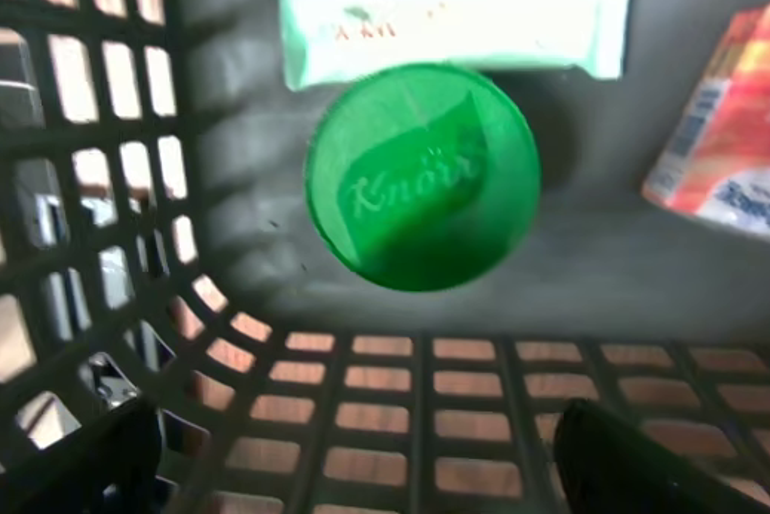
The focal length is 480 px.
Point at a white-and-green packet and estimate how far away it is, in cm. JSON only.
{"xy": [453, 30], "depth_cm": 17.6}
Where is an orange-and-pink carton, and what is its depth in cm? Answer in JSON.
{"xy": [745, 128], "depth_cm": 17.0}
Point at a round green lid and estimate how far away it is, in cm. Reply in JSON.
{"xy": [423, 176], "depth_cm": 13.6}
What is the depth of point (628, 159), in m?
0.20
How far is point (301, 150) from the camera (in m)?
0.22
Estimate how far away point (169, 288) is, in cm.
20.1
